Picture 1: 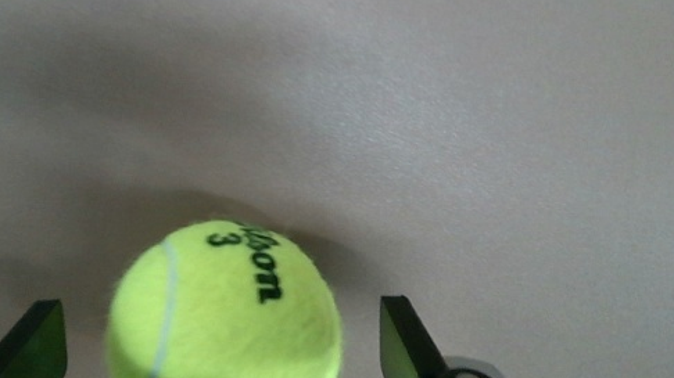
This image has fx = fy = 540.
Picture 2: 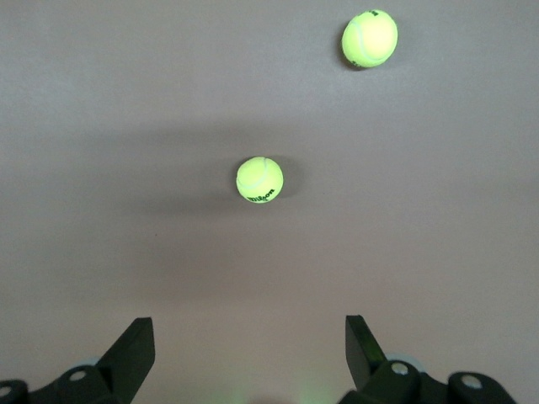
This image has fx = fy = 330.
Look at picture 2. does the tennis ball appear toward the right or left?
right
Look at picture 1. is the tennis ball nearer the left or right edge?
left
